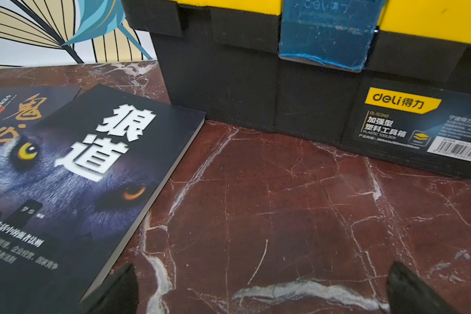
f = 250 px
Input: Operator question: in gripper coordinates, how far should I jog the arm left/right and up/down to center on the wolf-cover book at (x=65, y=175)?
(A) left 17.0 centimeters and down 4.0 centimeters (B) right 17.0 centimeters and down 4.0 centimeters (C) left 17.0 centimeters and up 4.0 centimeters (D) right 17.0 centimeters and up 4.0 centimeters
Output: (A) left 17.0 centimeters and down 4.0 centimeters
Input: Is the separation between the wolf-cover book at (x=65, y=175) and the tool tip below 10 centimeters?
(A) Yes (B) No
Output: (B) No
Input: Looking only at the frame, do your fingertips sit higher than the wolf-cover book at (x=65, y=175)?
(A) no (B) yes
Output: (A) no
